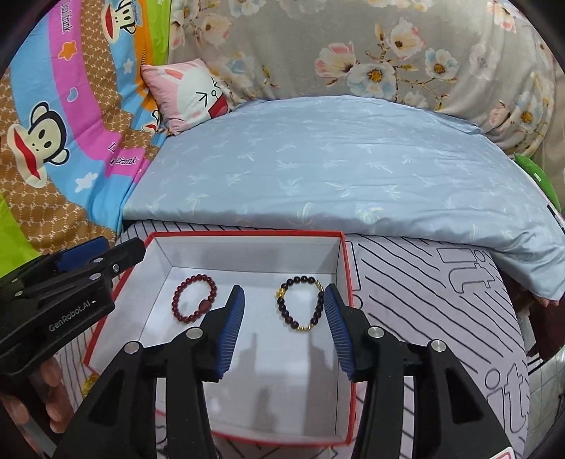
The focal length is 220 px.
**What depth would a depth sensor at the camera report for the surface at (241, 352)?**
188 millimeters

**Please tell me whether the surface at (280, 78) or the surface at (385, 214) is farther from the camera.**
the surface at (280, 78)

**please estimate depth for the surface at (387, 261)**
249 millimeters

**I want to know how far the surface at (375, 158) is from the camera.**
396 millimeters

**please estimate depth for the surface at (156, 189)**
379 millimeters

**How far off is the surface at (311, 133) from whoever took this picture?**
519 millimeters

